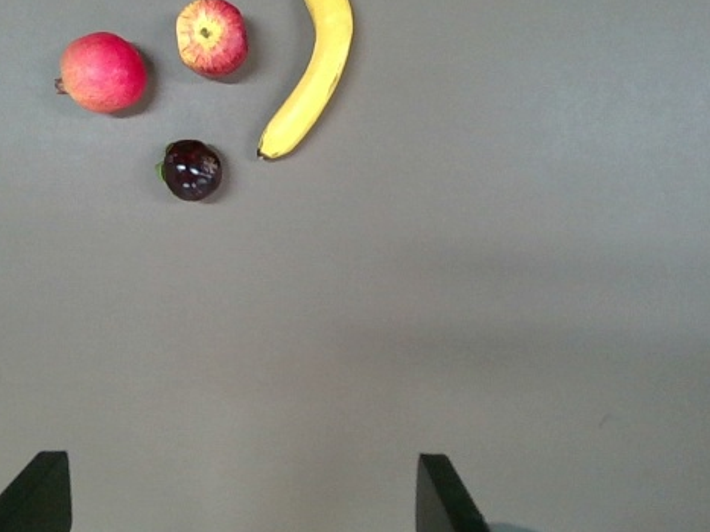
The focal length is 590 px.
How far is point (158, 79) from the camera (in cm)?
60.9
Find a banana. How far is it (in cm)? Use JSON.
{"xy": [327, 3], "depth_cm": 55.5}
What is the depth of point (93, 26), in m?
0.60
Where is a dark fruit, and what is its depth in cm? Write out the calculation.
Pixel: (192, 164)
Edges: (160, 170), (221, 170)
Size in the image = 221 - 160 = 61 px
Physical size ~ 5.9 cm
Distance from the camera = focal length * physical size / size in the image = 590 * 5.9 / 61 = 57.1 cm
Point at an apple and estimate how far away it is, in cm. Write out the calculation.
Pixel: (212, 35)
Edges: (179, 41), (245, 33)
Size in the image = sqrt((245 - 179)**2 + (41 - 33)**2) = 66 px
Physical size ~ 6.2 cm
Distance from the camera = focal length * physical size / size in the image = 590 * 6.2 / 66 = 55.4 cm
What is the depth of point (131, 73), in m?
0.56
